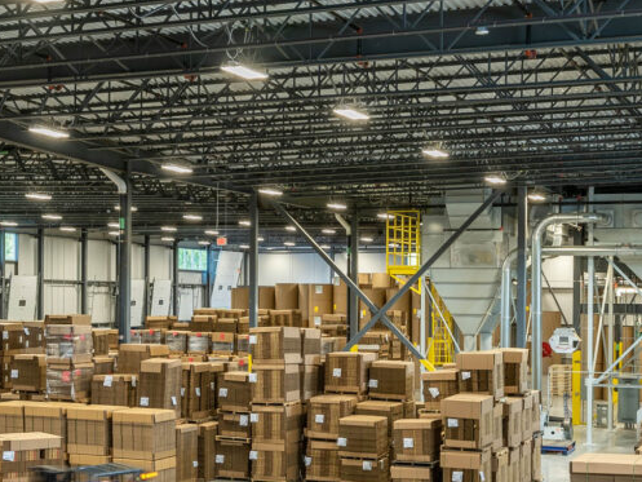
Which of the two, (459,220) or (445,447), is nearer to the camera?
(445,447)

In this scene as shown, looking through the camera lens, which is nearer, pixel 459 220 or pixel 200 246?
pixel 459 220

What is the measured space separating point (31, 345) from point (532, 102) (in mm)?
9849

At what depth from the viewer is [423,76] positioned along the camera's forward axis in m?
16.7

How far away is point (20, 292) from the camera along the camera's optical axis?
4086 centimetres

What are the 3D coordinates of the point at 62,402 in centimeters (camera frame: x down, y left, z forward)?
(270, 433, 1666)

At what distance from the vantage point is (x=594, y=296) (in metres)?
30.9

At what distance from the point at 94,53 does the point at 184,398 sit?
7.23m

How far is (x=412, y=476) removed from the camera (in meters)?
16.2

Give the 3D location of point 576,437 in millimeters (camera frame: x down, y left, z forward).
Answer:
(4927, -6360, 25358)

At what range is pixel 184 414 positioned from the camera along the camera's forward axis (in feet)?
64.3

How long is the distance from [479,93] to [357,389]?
594cm

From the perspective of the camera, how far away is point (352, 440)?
18078 millimetres

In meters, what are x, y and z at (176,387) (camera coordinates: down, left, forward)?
(2.65, 2.63, 18.12)

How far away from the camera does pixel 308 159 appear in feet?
80.8

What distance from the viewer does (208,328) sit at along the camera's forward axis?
97.2 ft

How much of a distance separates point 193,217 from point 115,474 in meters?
26.6

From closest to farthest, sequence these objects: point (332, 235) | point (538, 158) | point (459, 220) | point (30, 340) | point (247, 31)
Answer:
point (247, 31) < point (30, 340) < point (538, 158) < point (459, 220) < point (332, 235)

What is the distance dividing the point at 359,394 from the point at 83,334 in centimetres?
550

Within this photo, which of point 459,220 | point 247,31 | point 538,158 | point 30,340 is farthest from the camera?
point 459,220

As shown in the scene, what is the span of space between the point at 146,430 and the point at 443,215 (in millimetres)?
17680

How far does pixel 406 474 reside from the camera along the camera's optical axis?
16.2 metres
